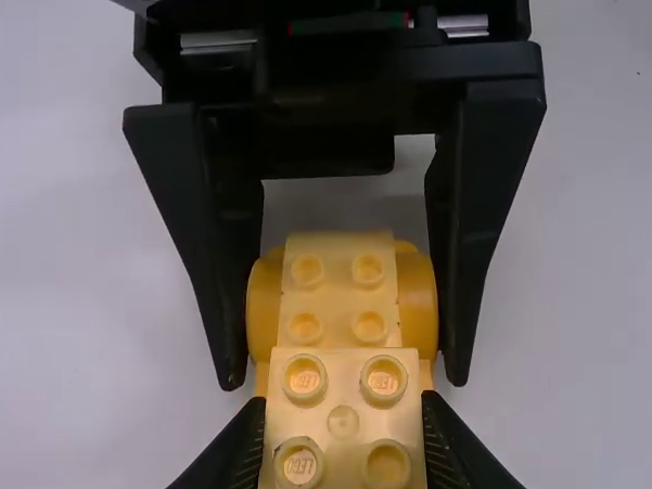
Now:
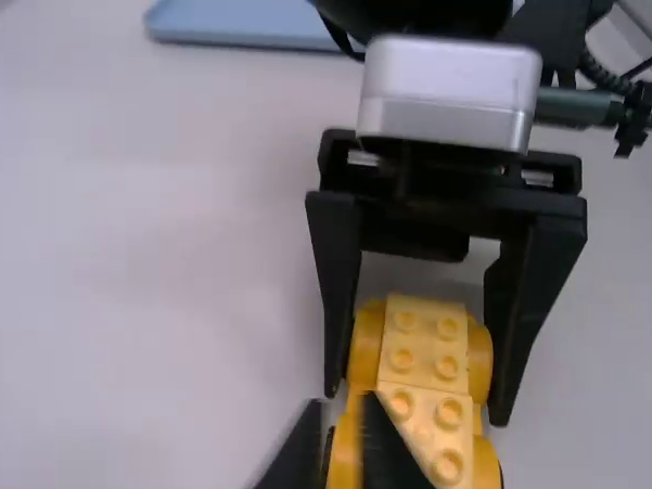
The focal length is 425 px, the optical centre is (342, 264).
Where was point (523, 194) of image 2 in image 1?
[444, 54]
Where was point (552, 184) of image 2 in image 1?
[487, 32]
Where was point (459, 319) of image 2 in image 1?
[383, 254]
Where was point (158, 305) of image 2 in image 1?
[26, 296]
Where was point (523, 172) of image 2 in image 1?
[441, 21]
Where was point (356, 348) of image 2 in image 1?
[252, 320]
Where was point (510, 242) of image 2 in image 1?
[440, 130]
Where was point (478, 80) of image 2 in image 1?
out of view
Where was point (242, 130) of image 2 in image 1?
[114, 50]
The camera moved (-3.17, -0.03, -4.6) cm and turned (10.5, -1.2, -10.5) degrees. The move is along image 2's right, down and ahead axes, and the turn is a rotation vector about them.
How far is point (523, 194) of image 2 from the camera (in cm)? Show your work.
Match in image 1: (444, 54)
Lens distortion: small
Without the rotation = (444, 54) rotated by (-10.5, 1.2, 10.5) degrees = (474, 163)
Shift in x = 474 - 523 = -49 px
Pixels from centre = 474 - 342 = 132 px
Depth = (focal length * move right - pixels from centre * move ahead) / shift = (425 * (-3.17) - 132 * (-4.6)) / (-49) = (-1347.25 - (-607.2)) / (-49) = -740.05 / (-49) = 15.1 cm
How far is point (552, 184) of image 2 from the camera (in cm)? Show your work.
Match in image 1: (487, 32)
Lens distortion: small
Without the rotation = (487, 32) rotated by (-10.5, 1.2, 10.5) degrees = (517, 151)
Shift in x = 517 - 552 = -35 px
Pixels from centre = 517 - 342 = 175 px
Depth = (focal length * move right - pixels from centre * move ahead) / shift = (425 * (-3.17) - 175 * (-4.6)) / (-35) = (-1347.25 - (-805)) / (-35) = -542.25 / (-35) = 15.5 cm
